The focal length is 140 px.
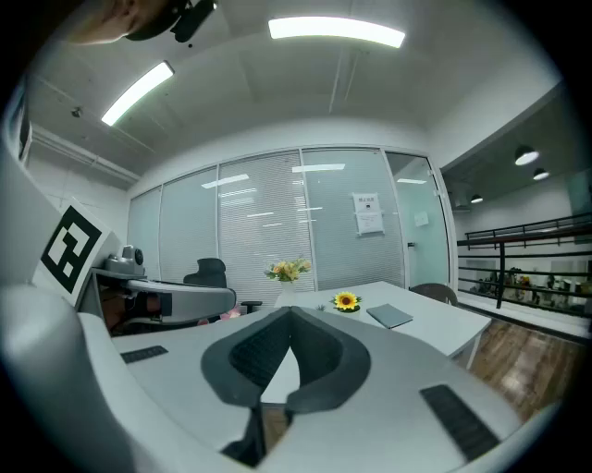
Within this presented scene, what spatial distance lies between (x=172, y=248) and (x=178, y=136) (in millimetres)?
2018

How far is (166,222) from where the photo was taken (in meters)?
1.61

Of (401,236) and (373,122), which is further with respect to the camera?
(373,122)

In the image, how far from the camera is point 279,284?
1.47m

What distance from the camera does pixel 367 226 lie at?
58.34 inches

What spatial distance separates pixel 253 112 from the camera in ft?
5.55

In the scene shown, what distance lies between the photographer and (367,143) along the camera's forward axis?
1585 mm

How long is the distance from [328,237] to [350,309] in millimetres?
1001

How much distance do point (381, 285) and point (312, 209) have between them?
103.3cm

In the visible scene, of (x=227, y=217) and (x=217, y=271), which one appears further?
(x=227, y=217)

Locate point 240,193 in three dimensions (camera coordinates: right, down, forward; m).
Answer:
(-0.646, -0.523, 1.592)

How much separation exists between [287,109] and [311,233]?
191.1 centimetres

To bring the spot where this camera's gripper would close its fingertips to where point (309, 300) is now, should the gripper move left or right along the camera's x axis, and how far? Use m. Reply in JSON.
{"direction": "right", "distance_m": 0.128}

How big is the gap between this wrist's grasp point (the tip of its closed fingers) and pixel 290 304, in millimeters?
675

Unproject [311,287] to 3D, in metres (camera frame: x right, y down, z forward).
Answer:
(0.192, 0.552, 1.445)

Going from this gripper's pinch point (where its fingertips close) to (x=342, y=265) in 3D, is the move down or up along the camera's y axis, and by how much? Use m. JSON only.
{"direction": "down", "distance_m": 0.265}

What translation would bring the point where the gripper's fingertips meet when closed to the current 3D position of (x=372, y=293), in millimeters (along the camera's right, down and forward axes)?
(605, 377, 827)

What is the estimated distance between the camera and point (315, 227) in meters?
1.51

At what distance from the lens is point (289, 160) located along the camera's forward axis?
159.9cm

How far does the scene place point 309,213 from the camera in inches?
60.14

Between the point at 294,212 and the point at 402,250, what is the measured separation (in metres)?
1.38

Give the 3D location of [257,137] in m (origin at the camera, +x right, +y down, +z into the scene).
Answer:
(-0.491, -1.371, 1.654)

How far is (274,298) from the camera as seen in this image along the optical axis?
1457 millimetres

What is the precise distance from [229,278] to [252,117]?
2.29 meters

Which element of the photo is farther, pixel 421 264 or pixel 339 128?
pixel 339 128
